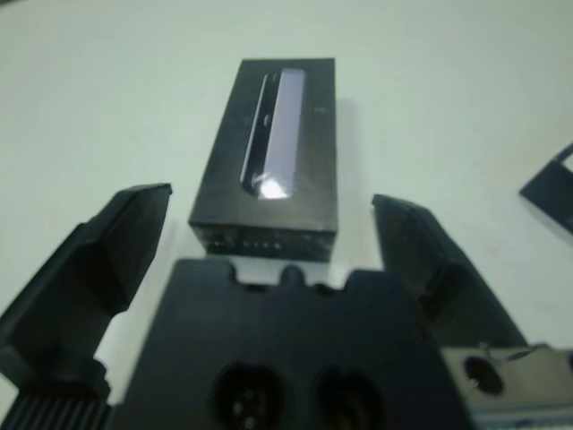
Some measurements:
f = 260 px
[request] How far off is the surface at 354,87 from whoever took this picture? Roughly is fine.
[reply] The surface at 354,87 has a depth from the camera of 7 in.
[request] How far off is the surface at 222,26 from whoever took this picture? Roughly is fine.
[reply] The surface at 222,26 has a depth from the camera of 9 in.
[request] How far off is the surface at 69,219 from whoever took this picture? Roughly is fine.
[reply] The surface at 69,219 has a depth from the camera of 5 in.
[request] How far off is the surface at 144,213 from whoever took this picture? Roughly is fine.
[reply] The surface at 144,213 has a depth from the camera of 4 in.
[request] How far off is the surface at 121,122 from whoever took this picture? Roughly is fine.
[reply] The surface at 121,122 has a depth from the camera of 7 in.
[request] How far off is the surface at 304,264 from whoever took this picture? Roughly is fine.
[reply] The surface at 304,264 has a depth from the camera of 4 in.
